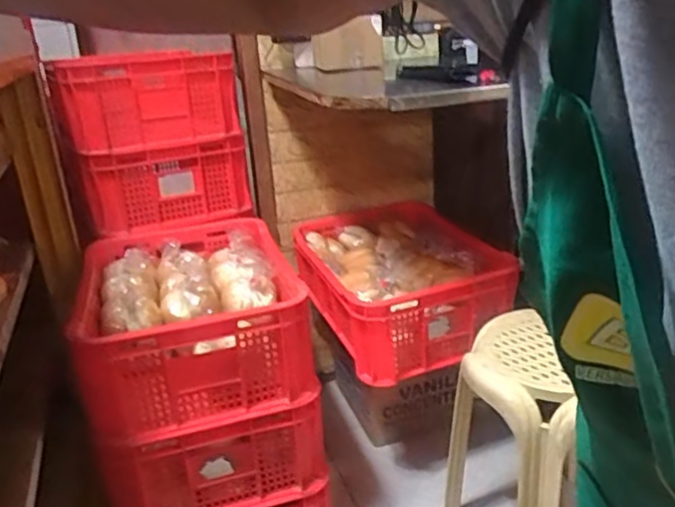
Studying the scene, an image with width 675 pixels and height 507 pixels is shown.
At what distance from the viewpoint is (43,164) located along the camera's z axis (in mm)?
1208

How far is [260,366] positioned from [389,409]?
0.52 meters

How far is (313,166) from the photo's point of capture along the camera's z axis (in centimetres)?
152.2

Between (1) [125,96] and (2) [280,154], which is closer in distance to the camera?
(1) [125,96]

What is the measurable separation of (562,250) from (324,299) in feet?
3.73

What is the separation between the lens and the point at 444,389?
1464 millimetres

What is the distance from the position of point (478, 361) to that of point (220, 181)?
713 millimetres

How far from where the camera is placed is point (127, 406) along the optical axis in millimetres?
959

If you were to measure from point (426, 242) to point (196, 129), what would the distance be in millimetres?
577

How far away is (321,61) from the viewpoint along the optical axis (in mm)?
1321

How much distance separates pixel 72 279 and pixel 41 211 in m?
0.15

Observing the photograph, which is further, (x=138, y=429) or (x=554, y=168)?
(x=138, y=429)

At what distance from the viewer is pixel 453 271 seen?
4.368 feet

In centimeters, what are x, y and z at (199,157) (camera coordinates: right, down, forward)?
(-29.4, -20.7, 138.9)

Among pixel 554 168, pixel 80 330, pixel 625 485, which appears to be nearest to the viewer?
pixel 554 168

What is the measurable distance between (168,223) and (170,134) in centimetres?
18.7

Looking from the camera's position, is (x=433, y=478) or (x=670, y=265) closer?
(x=670, y=265)

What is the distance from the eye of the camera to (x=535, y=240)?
0.962 ft

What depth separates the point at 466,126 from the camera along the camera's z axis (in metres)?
1.48

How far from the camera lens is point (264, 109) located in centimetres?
143.7

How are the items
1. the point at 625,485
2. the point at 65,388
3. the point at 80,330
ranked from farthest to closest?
the point at 65,388 > the point at 80,330 > the point at 625,485

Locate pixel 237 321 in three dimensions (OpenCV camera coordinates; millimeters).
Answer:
(-153, 105, 990)

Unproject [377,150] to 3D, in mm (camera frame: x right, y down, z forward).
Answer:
(99, -254, 1561)
